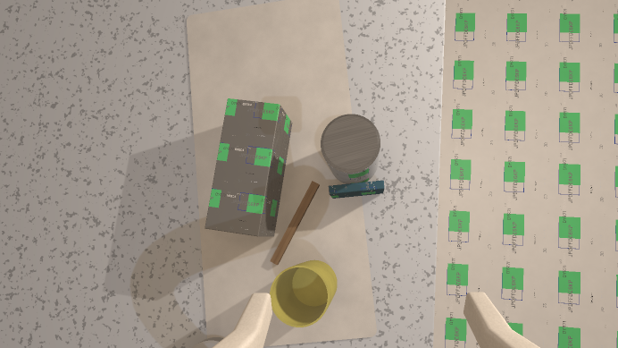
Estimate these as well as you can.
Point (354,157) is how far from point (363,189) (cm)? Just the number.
6.4
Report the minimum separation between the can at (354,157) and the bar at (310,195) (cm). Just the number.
2.6
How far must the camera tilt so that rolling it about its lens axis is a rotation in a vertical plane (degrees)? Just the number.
76
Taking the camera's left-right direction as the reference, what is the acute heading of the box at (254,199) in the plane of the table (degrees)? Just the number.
81
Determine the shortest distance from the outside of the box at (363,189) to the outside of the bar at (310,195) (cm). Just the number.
2.1
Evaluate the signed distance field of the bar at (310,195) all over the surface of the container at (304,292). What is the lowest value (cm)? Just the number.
2.7
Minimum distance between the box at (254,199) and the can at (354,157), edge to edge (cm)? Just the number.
6.8
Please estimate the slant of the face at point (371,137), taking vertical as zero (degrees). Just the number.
89
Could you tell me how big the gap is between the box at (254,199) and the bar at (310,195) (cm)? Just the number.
1.4
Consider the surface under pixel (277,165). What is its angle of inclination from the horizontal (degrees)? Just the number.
90
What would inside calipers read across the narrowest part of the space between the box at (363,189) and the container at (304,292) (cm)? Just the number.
9.5
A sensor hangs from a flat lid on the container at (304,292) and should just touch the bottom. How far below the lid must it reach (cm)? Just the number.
10.8
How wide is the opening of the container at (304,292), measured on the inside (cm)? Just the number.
6.7
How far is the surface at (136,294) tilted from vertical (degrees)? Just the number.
90
